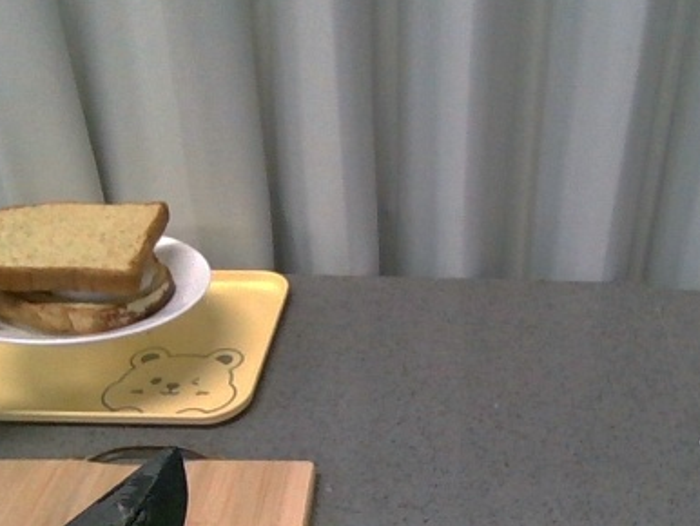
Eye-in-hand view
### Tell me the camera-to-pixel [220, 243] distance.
The camera is 75.0 centimetres from pixel [220, 243].

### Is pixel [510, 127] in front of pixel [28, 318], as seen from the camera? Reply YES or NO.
NO

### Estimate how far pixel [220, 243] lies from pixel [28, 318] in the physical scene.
It comes to 24.0 centimetres.

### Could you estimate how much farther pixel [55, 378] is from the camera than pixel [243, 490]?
Around 14.5 centimetres, I think.

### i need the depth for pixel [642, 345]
61.3 centimetres or so.

